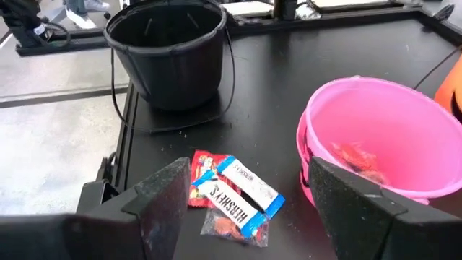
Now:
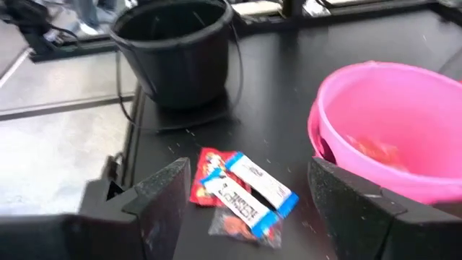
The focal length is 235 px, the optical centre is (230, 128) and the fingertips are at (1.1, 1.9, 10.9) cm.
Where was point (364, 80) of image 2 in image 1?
[348, 92]
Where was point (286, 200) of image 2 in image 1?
[274, 202]
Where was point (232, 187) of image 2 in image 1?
[223, 189]
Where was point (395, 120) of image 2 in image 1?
[375, 131]
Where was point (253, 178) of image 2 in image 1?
[243, 181]
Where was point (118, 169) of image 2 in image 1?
[112, 170]
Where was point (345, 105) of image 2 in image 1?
[330, 114]
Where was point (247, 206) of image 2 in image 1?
[237, 208]
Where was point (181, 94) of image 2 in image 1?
[175, 97]
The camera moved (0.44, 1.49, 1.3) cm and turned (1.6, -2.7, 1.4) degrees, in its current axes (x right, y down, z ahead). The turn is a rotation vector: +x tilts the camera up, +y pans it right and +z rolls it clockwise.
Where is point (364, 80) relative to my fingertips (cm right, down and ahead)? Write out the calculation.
Same point in image 1: (348, 92)
Lens distortion: small
Corrected for the turn = (348, 92) rotated by (-1.6, 2.7, -1.4) degrees = (361, 95)
Parallax in y = 95 − 80 = 15 px
Pixels from centre = 95 − 128 = -33 px
Depth = (focal length × move down − pixels from centre × move ahead) ÷ parallax = (235 × 1.49 − (-33) × 1.3) ÷ 15 = (350.15 − (-42.9)) ÷ 15 = 393.05 ÷ 15 = 26.2 cm
Right of the camera ≈ 15.1 cm
Down from the camera ≈ -5.4 cm
From the fingertips = (right, down, depth) − fingertips = (15.1, -5.4, 26.2) − (1.1, 1.9, 10.9) = (14.0, -7.3, 15.3) cm
Is that point where the fingertips would close? no
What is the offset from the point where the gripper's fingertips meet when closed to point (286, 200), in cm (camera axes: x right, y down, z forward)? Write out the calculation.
Same point in image 1: (274, 202)
Lens distortion: small
Corrected for the turn = (274, 202) rotated by (-1.6, 2.7, -1.4) degrees = (288, 209)
Parallax in y = 209 − 200 = 9 px, too small to triangulate
Depth ≈ 27.0 cm
Right of the camera = (x − centre x) × depth ÷ focal length = (286 − 230) × 27.0 ÷ 235 = 6.4 cm
Down from the camera = (y − centre y) × depth ÷ focal length = (200 − 128) × 27.0 ÷ 235 = 8.3 cm
From the fingertips = (right, down, depth) − fingertips = (6.4, 8.3, 27.0) − (1.1, 1.9, 10.9) = (5.3, 6.4, 16.1) cm
Is that point where the fingertips would close? no
